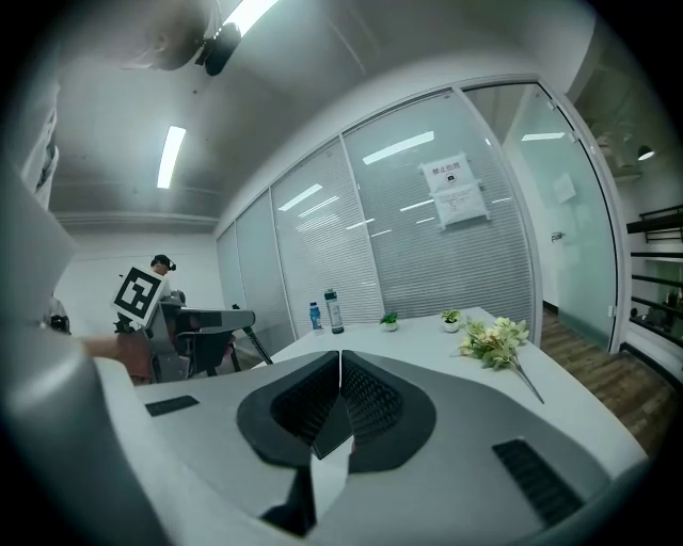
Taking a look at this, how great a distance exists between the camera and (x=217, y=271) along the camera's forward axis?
304.7cm

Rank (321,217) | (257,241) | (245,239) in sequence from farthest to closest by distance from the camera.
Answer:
(245,239)
(257,241)
(321,217)

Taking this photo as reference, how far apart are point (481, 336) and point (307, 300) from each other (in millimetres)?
1485

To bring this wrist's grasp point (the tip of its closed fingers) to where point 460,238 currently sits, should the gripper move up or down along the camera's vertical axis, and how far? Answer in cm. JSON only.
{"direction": "up", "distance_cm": 27.4}

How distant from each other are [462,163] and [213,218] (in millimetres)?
4176

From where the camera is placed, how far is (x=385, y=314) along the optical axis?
47.95 inches

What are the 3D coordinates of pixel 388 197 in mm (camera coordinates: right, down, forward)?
(360, -563, 1131)

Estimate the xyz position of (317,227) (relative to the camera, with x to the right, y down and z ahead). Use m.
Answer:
(-0.228, -0.425, 1.502)

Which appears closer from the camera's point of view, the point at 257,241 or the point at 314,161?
the point at 314,161

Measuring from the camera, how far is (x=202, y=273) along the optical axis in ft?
9.181

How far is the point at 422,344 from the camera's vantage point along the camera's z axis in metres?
0.540

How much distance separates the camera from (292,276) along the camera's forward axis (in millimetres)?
1738

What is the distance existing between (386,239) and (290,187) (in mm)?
1278

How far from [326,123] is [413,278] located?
1.813 metres

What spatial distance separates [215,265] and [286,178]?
2689 mm

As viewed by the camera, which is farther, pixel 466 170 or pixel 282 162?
pixel 282 162

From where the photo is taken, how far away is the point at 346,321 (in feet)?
4.583

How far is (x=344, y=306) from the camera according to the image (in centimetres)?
139.8

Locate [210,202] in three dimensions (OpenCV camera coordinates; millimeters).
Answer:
(-3031, -1628, 2969)

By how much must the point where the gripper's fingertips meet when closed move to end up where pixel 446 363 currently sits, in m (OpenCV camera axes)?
(0.315, 0.215, 0.281)

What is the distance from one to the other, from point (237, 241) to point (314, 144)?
6.488 ft

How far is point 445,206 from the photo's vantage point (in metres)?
0.927

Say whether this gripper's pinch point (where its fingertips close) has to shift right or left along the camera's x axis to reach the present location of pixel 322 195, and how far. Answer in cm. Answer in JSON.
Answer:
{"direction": "left", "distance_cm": 17.0}

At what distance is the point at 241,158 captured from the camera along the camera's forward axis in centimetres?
225.3

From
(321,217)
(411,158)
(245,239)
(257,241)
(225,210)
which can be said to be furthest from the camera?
(225,210)

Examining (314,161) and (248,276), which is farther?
(248,276)

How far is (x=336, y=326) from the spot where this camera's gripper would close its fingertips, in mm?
837
